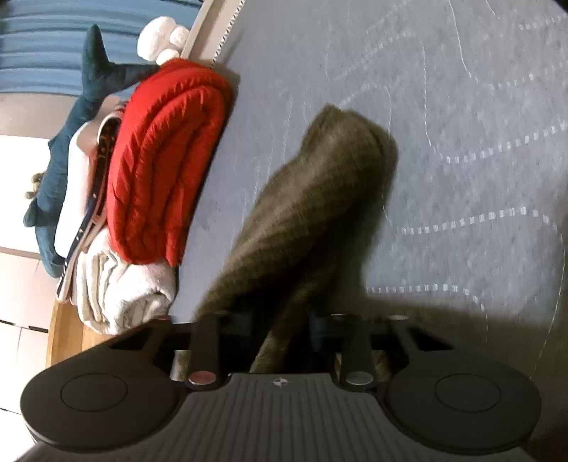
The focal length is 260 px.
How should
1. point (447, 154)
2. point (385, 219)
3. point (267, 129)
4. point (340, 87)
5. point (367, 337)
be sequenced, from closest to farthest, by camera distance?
point (367, 337) < point (447, 154) < point (385, 219) < point (340, 87) < point (267, 129)

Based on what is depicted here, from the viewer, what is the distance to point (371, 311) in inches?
6.43

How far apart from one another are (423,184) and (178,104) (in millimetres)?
499

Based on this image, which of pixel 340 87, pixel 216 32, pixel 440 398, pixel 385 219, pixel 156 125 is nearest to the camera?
pixel 440 398

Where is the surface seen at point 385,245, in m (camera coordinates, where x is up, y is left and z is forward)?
(-0.005, -0.067, 0.162)

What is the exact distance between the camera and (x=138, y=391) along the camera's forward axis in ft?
0.160

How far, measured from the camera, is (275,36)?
0.368m

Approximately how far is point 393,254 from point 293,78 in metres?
0.263

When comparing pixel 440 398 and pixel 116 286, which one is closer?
pixel 440 398

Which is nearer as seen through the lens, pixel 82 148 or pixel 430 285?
pixel 430 285

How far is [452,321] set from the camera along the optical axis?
113 millimetres

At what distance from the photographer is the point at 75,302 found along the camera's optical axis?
86.7 centimetres

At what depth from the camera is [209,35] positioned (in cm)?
75.9

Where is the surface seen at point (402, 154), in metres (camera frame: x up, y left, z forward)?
(0.055, -0.079, 0.155)

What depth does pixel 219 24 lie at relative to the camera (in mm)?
736

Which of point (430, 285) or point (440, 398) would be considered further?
point (430, 285)

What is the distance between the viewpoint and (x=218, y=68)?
74.2cm

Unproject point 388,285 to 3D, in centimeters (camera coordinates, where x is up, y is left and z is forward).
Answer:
(-2.9, -6.7, 15.5)

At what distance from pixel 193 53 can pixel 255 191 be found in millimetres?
833

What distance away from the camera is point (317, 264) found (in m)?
0.161

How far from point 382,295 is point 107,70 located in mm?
773

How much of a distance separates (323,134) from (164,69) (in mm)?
635

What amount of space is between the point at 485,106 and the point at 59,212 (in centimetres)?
111.9
